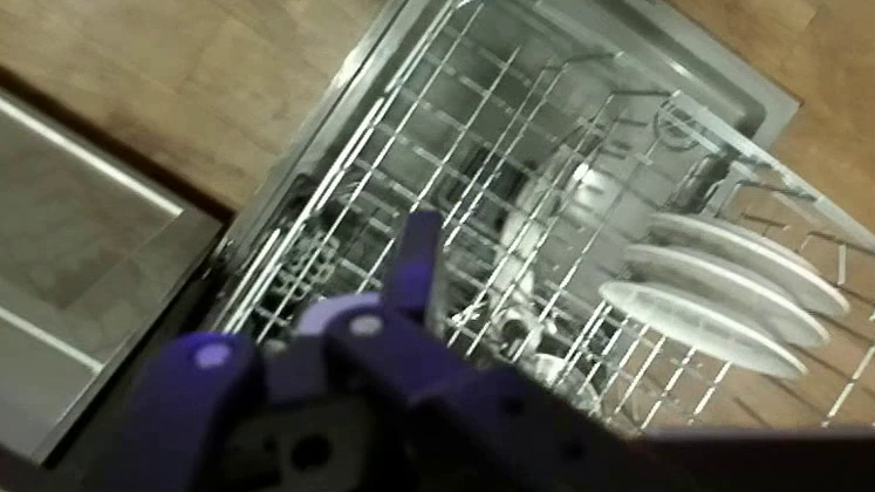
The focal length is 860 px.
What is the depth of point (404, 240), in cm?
14.5
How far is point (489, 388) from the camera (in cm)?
9.5
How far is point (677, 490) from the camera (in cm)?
7.6
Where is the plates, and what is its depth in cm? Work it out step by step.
Location: (702, 327)
Edges: (604, 285), (806, 368)
Apparent span = √((806 - 604)² + (368 - 285)²) = 218 px
Actual span ≈ 19.1 cm
Depth = focal length · actual span / apparent span = 860 · 19.1 / 218 = 75.3 cm
